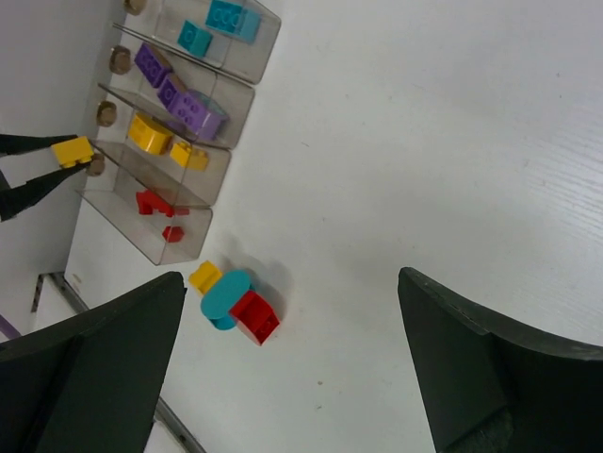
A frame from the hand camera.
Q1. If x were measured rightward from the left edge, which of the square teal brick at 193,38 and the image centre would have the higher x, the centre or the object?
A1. The centre.

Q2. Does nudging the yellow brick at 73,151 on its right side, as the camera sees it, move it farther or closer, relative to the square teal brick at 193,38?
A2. Farther.

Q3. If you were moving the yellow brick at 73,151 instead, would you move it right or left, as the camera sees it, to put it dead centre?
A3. Right.

